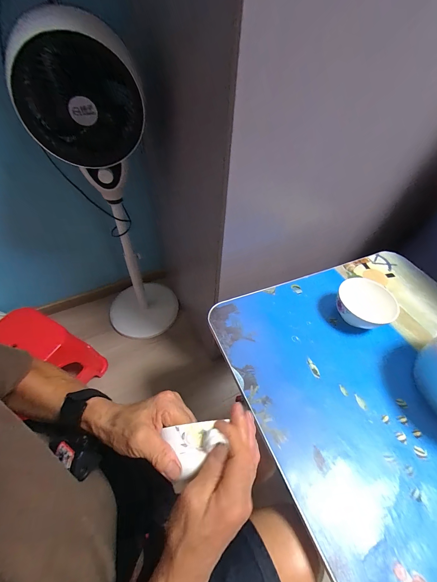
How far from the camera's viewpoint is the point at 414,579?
0.34 m

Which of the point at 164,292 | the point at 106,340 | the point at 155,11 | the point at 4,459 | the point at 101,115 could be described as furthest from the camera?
the point at 164,292

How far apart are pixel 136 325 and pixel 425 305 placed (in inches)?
38.22

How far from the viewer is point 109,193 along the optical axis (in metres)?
0.67

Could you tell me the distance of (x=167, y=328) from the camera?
110.1 centimetres

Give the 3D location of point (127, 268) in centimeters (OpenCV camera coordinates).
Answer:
(-34.6, -8.8, 95.7)

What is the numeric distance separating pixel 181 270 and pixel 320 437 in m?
0.87

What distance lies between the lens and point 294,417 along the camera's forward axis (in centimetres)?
45.7

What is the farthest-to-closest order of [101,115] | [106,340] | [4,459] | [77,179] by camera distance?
[106,340], [77,179], [101,115], [4,459]

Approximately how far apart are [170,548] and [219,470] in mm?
75

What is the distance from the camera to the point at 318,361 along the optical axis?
527 mm

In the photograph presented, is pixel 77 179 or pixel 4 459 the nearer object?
pixel 4 459

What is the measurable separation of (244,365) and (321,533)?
25.0 cm

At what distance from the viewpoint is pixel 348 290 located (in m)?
0.56

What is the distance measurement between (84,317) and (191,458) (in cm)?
96.5

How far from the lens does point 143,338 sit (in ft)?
3.52

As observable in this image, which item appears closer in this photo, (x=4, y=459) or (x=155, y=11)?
(x=4, y=459)

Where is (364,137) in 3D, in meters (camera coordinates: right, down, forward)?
(0.317, -0.335, 0.562)

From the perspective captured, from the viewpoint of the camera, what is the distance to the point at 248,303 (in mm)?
602

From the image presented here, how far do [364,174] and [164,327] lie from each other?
2.859 feet

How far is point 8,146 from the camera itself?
0.52 m

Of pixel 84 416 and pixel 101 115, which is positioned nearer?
pixel 84 416

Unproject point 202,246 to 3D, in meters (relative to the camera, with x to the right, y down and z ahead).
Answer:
(-0.069, -0.188, 1.056)
